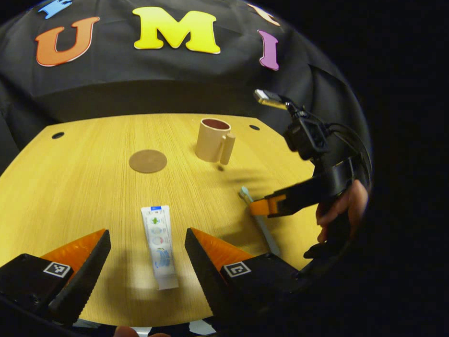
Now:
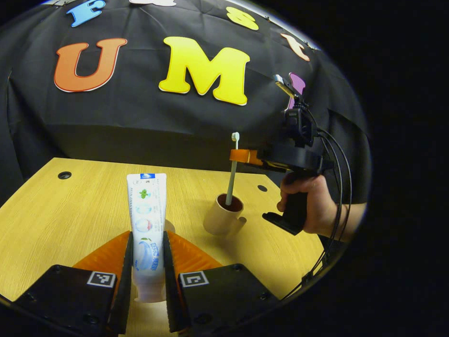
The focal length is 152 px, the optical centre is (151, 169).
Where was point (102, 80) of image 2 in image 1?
[82, 50]
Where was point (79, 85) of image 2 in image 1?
[61, 58]
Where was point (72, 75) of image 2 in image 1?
[53, 52]
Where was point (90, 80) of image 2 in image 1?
[71, 52]
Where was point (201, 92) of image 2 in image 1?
[174, 46]
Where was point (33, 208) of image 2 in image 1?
[31, 165]
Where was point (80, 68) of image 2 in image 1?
[60, 46]
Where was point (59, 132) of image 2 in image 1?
[48, 101]
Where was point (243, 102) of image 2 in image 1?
[217, 51]
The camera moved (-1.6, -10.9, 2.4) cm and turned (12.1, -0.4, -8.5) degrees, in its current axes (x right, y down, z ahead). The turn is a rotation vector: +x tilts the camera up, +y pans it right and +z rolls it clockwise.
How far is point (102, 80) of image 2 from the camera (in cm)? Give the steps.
Same point in image 1: (82, 50)
Lens distortion: too large to triangulate
Estimated depth ≈ 44.7 cm
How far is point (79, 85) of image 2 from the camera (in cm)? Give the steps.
Same point in image 1: (61, 58)
Lens distortion: too large to triangulate
Estimated depth ≈ 44.6 cm
